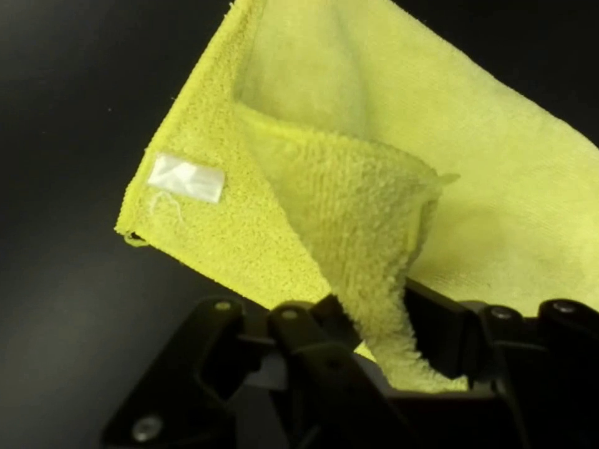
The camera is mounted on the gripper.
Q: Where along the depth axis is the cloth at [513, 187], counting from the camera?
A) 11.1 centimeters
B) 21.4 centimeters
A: B
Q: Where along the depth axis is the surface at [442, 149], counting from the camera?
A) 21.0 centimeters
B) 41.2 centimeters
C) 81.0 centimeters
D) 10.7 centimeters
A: A
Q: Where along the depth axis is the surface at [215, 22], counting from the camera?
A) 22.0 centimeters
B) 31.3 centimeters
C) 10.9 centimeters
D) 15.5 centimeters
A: A
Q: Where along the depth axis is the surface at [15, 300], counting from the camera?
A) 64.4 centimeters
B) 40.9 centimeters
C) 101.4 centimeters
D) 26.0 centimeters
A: D
